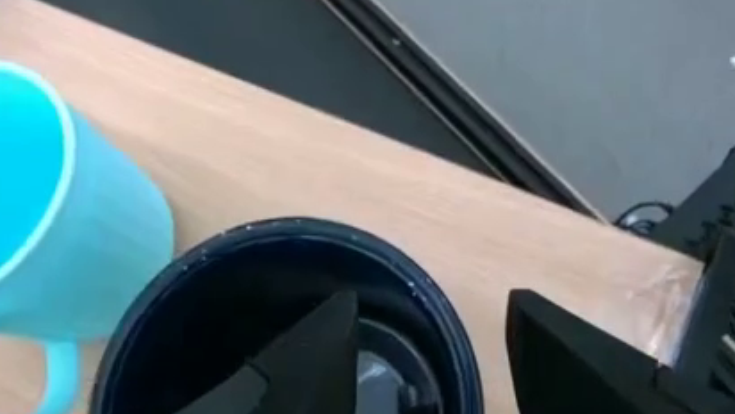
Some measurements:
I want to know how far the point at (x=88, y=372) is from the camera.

23.7 cm

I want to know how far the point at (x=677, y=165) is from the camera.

122.8 cm

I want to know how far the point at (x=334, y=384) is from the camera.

7.8 cm

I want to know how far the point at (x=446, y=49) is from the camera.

141.2 cm

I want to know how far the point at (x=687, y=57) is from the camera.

131.8 cm

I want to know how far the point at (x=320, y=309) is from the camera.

9.5 cm

